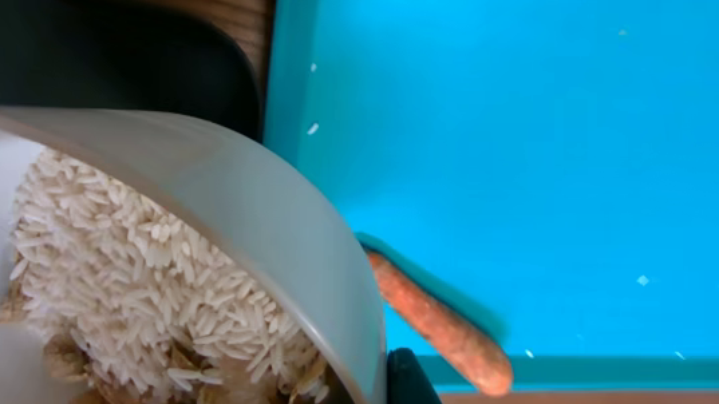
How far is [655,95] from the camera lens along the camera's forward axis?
194mm

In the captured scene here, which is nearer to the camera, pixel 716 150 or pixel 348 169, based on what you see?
pixel 348 169

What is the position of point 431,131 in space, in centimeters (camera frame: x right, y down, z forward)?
(3.2, -3.0, 18.8)

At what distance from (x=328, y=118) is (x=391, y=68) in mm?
32

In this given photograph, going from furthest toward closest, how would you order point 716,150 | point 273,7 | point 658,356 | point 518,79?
1. point 658,356
2. point 716,150
3. point 518,79
4. point 273,7

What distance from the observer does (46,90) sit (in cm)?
16.1

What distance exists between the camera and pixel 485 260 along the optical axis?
0.739ft

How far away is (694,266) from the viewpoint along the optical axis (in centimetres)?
25.0

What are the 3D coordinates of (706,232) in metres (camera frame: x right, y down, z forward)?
(0.201, 0.017, 0.238)

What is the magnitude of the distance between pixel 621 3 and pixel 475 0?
0.063m

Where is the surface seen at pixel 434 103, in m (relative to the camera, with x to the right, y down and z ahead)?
(0.032, -0.041, 0.182)

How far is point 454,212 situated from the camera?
209 millimetres

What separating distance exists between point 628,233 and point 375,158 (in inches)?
5.96

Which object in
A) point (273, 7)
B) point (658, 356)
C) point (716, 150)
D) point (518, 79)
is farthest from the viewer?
point (658, 356)

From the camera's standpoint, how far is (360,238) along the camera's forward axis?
0.684 ft

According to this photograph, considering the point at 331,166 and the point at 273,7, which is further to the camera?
the point at 331,166

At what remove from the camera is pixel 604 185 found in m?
0.213

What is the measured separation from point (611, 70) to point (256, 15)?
0.150 metres

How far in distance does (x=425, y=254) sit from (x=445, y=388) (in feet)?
0.298

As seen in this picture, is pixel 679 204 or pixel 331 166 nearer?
pixel 331 166

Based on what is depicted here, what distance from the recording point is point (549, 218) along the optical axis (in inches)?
8.59

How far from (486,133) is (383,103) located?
0.049m

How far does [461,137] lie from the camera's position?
19.1cm
